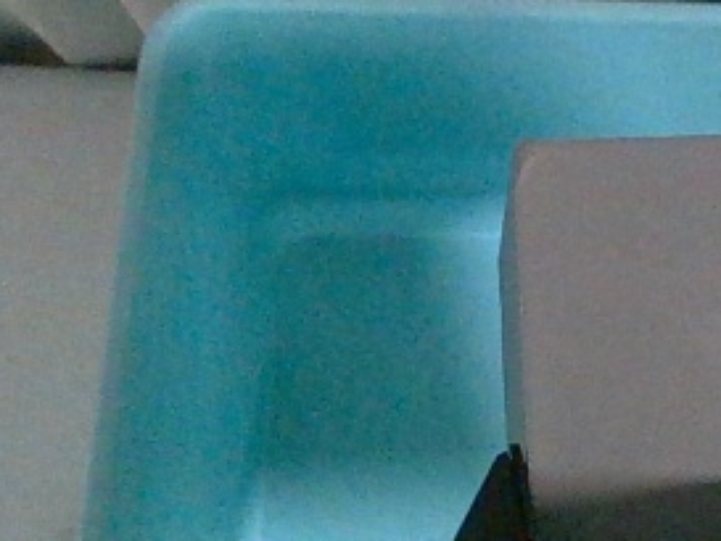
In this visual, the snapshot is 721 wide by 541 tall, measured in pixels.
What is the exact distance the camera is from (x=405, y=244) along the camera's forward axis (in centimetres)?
29.2

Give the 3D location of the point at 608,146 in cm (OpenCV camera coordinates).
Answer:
(2.5, -1.3, 10.5)

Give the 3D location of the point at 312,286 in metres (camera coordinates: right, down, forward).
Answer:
(-0.012, 0.004, 0.292)

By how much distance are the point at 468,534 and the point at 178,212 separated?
147 millimetres

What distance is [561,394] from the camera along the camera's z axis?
0.315ft

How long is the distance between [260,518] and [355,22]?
0.420ft

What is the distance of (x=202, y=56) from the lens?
0.718 feet

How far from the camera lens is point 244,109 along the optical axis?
0.239m

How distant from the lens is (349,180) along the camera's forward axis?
0.905 feet

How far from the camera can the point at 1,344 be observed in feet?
0.986

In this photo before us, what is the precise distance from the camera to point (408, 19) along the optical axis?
0.692 feet

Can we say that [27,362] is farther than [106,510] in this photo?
Yes

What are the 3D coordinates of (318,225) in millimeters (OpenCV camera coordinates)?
(-11, -12, 294)

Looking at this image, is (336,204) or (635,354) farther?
(336,204)

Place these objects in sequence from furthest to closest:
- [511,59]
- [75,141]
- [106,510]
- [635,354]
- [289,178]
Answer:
[75,141] > [289,178] > [511,59] > [106,510] > [635,354]

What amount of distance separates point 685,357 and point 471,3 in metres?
0.129

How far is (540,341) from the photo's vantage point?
9.8cm

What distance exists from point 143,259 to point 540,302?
4.62 inches

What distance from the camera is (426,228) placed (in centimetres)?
29.0

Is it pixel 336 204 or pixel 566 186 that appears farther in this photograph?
pixel 336 204

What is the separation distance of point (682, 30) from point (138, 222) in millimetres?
112

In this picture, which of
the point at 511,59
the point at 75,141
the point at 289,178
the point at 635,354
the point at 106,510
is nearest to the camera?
the point at 635,354

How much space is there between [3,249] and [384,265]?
107 millimetres
